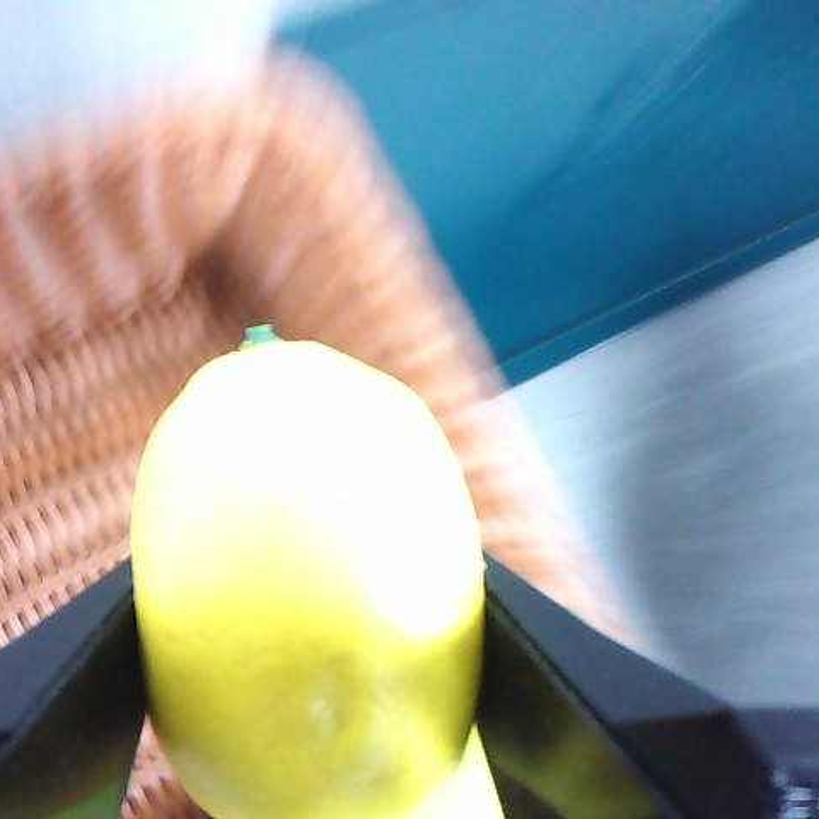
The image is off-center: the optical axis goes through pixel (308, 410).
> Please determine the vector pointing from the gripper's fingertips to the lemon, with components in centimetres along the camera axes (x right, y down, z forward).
(0.0, -0.8, -4.6)
